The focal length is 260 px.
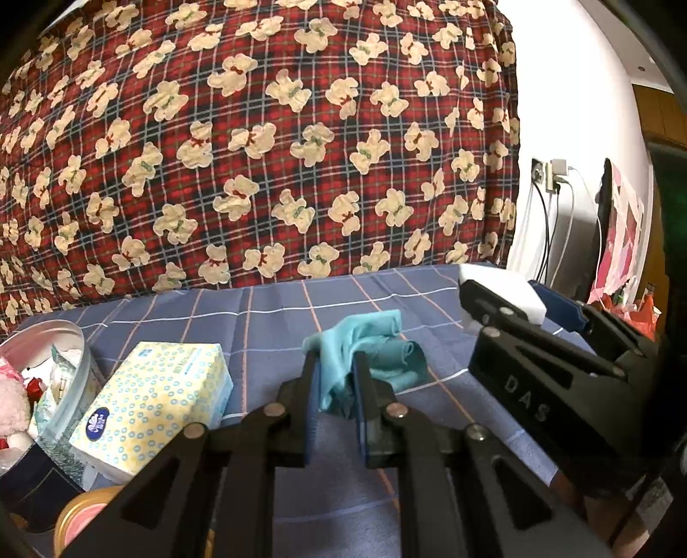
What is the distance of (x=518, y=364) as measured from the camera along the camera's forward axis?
0.07 m

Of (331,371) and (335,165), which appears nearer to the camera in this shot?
(331,371)

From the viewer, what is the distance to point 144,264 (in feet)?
1.20

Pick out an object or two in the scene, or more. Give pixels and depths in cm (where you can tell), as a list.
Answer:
- tissue box (155, 399): 13.3 cm
- pink-topped jar (86, 520)
- teal cloth (369, 356)

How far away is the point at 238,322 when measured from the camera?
332 mm

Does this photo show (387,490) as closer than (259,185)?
Yes

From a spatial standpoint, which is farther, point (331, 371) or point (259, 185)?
point (259, 185)

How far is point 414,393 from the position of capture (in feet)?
0.72

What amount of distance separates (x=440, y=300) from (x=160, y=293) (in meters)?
0.48

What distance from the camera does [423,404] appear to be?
0.21m

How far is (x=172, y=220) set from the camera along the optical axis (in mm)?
351

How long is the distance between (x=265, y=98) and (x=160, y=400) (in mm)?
413

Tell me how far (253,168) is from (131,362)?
12.70 inches

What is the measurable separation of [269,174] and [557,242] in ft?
2.74

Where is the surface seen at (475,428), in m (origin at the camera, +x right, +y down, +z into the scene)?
(0.042, 0.041, 0.063)

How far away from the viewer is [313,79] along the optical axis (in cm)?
32.1

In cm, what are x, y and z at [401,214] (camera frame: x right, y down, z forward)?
(12.4, -15.0, 47.3)

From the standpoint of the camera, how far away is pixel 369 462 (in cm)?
6.1
